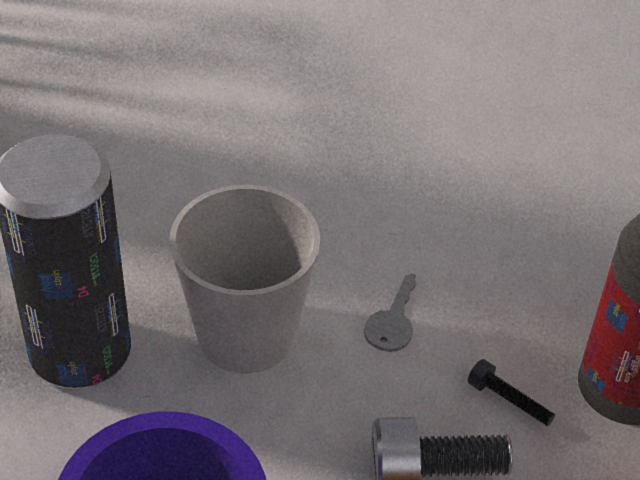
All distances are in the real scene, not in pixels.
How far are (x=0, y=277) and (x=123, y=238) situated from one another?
0.071 metres

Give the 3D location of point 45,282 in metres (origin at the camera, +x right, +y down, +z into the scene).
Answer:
(-0.126, 0.020, 0.592)

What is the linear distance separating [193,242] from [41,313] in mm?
87

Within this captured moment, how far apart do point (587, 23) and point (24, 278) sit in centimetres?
45.6

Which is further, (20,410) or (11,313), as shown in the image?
(11,313)

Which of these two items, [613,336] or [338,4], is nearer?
[613,336]

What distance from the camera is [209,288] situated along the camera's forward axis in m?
0.606

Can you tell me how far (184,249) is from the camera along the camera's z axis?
0.644 m

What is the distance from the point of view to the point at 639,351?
612 millimetres

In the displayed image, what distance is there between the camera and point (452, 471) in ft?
2.001

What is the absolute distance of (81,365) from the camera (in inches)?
25.16

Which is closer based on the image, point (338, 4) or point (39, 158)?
point (39, 158)

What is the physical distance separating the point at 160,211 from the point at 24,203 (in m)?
0.187

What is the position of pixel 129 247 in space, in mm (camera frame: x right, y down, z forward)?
(-107, 4, 724)

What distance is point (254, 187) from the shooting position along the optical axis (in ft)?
2.141

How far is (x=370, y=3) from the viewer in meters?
0.884

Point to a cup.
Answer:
(245,257)

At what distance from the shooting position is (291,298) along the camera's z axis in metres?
0.624
